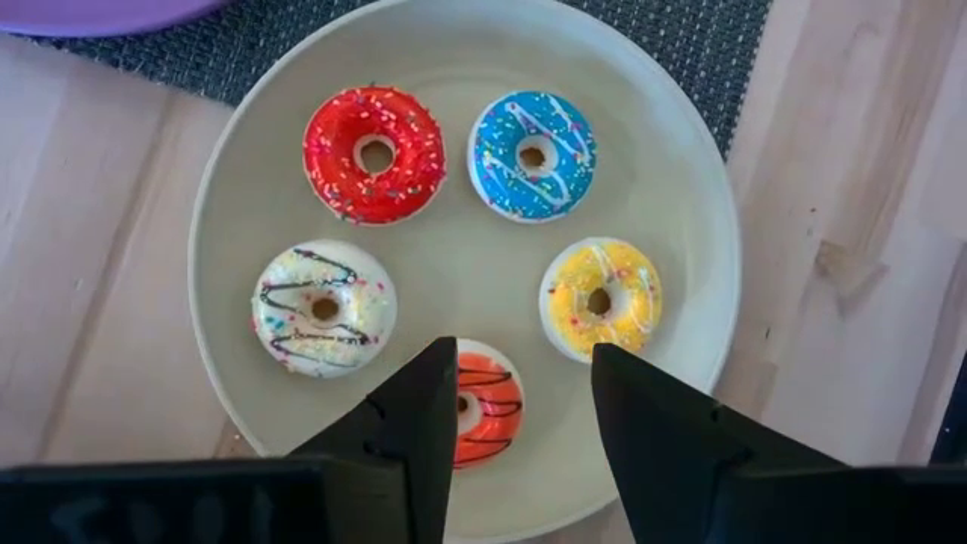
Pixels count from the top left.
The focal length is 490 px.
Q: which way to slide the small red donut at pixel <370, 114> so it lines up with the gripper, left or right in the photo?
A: right
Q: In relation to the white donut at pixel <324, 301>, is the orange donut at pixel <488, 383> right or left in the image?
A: right
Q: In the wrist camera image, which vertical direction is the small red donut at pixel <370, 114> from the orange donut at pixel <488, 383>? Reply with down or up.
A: up
